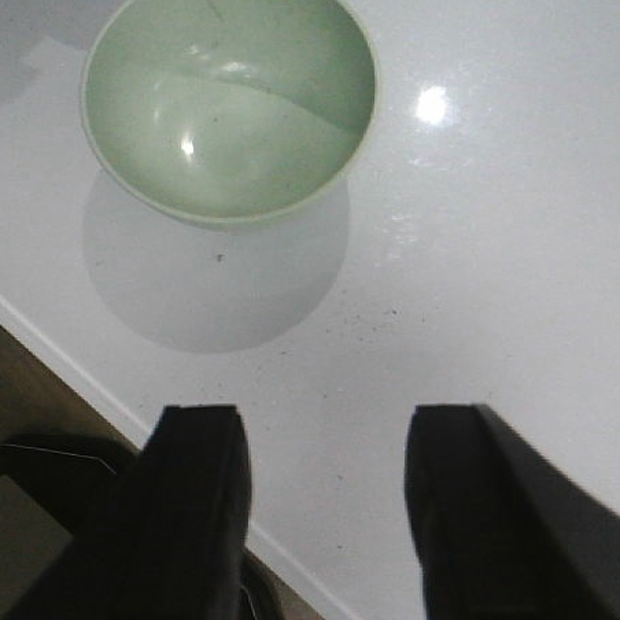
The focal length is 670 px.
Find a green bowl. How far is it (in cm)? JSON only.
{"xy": [228, 92], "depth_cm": 37.0}
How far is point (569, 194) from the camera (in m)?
0.35
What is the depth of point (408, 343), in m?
0.33
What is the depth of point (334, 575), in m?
0.30
